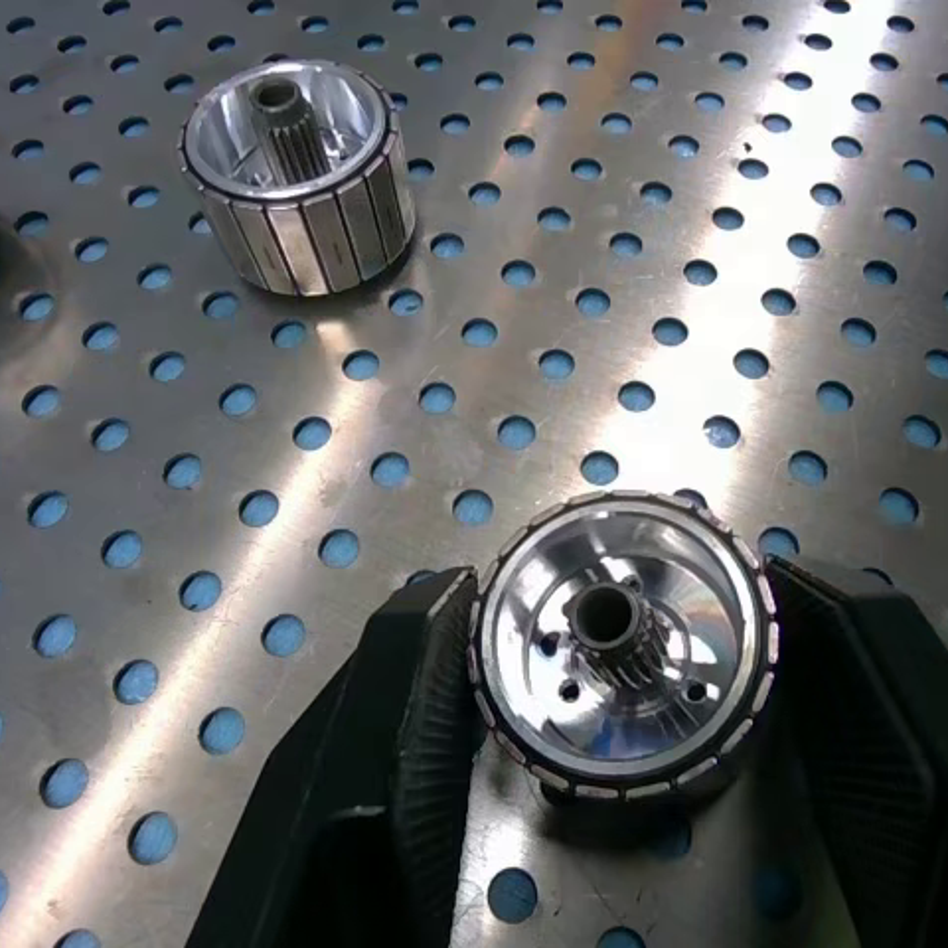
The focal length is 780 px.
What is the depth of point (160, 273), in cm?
14.5
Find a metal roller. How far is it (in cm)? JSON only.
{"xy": [291, 153], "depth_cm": 12.7}
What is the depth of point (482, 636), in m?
0.100
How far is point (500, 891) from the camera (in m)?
0.094
